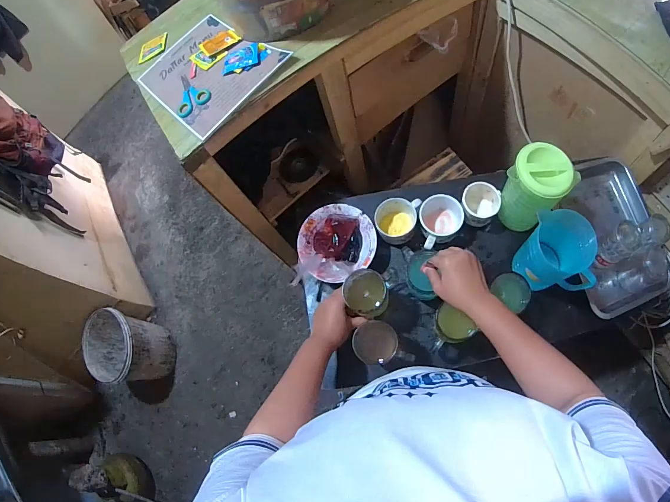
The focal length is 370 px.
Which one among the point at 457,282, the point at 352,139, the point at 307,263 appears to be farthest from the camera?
the point at 352,139

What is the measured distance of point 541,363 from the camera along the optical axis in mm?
419

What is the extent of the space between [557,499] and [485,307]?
0.35 metres

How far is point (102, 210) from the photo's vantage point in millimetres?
1840

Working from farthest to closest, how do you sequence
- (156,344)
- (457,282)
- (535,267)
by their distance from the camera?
1. (156,344)
2. (535,267)
3. (457,282)

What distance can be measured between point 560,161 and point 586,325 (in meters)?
0.36

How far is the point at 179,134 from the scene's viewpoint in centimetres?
56.4

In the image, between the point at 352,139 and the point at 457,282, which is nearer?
the point at 457,282

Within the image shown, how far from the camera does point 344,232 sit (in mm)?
732

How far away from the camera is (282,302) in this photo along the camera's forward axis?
61.97 inches

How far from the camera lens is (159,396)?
1.62 m

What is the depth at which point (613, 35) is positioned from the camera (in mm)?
483

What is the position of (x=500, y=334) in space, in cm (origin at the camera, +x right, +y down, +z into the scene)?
(23.0, 12.1, 47.0)

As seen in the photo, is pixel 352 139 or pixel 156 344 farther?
pixel 156 344

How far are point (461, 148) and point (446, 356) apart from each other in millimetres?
861

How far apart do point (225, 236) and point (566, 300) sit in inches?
59.39

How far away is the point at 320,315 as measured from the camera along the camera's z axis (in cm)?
64.3

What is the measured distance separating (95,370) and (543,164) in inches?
71.24

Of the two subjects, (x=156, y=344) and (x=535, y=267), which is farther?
(x=156, y=344)

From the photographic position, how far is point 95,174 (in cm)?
206.5

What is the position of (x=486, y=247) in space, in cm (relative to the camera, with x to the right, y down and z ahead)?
(32.1, -0.7, 73.0)

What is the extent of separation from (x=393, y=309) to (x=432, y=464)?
1.720 ft

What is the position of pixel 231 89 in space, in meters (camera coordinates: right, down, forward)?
(-0.187, -0.275, 0.573)
